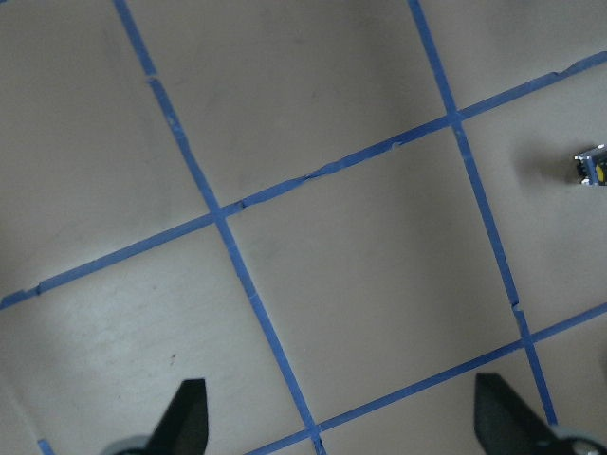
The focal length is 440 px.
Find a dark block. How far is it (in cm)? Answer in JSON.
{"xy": [592, 168], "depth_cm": 41.0}
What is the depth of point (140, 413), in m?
0.43
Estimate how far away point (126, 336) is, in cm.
42.1
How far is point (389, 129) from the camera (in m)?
0.41
